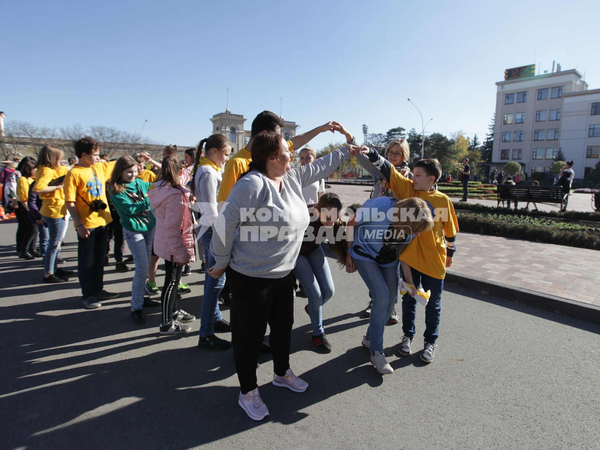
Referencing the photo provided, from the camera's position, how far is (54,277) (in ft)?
17.8

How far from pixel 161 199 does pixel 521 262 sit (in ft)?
19.0

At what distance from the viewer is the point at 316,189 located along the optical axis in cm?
488

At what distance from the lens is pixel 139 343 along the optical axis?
138 inches

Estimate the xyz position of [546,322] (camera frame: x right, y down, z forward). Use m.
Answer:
(2.85, 1.12, 3.83)

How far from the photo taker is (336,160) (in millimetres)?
3039

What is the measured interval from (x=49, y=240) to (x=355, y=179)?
2079 inches

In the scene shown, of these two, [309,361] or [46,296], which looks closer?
[309,361]

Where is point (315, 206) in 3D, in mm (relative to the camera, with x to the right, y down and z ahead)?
(168, -187, 3525)

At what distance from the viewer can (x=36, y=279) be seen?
560 cm

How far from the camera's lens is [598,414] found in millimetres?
2338

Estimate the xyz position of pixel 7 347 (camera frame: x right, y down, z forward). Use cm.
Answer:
(-283, 119, 343)

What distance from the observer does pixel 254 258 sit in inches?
88.3

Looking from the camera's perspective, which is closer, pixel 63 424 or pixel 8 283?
pixel 63 424

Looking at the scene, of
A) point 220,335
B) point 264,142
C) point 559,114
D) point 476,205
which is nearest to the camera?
point 264,142

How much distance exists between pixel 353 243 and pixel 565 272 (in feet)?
13.8

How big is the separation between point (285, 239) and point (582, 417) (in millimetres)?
2419

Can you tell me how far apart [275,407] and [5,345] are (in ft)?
9.38

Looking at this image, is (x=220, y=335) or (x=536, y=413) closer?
(x=536, y=413)

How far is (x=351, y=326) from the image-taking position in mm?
3872

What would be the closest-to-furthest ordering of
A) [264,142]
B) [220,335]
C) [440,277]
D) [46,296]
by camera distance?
[264,142]
[440,277]
[220,335]
[46,296]

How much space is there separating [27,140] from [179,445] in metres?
52.0

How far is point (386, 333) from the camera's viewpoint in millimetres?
3716
